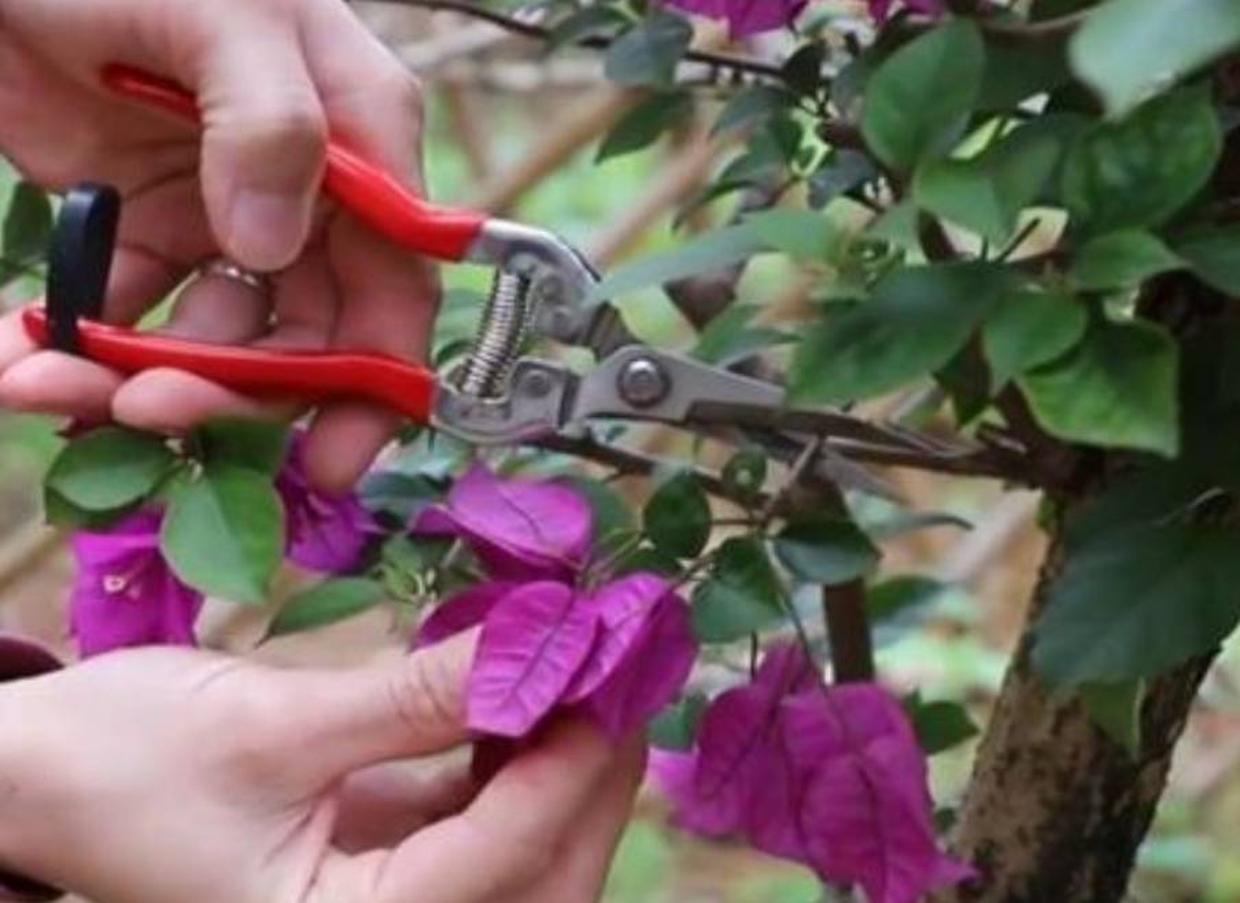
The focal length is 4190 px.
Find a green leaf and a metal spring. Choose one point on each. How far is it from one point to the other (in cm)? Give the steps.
Green leaf: pixel (895, 332), depth ≈ 68.8 cm
Metal spring: pixel (498, 336), depth ≈ 85.0 cm
Offset in the image plane ≈ 7.0 cm
Depth offset = 85.0 - 68.8 = 16.2 cm
Distance = √(offset in the image plane² + depth offset²) = √(7.0² + 16.2²) = 17.6 cm
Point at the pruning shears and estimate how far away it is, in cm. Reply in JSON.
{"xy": [498, 341], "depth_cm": 84.9}
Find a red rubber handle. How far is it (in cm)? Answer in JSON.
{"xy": [257, 365], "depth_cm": 84.2}
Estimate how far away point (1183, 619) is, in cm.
74.6
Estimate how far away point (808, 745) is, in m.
0.836
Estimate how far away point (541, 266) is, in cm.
84.1
